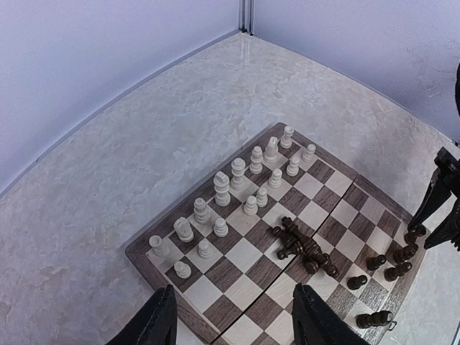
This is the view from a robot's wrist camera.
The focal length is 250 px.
Estimate how far the round-headed dark pawn seen at (355, 283) sits to the left or right of the gripper tips. In centimetres, please. No need to be exact. Use signs: + is left. -> -13
Does the TCP fall short of the checked wooden chessboard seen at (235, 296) after 6 centimeters along its heading? Return a boolean. -> True
what sideways move puts the gripper in line with the small dark pawn seen at (374, 262) (centimetres)? No need to be exact. Use signs: + is left. -> -16
how far is the round-headed dark pawn seen at (355, 283) in front of gripper along the direction its pointing
In centimetres, please. No need to be exact. -> 9
How far forward until the jaws are level with the small dark pawn seen at (374, 262) (centimetres)? No need to be exact. -> 11
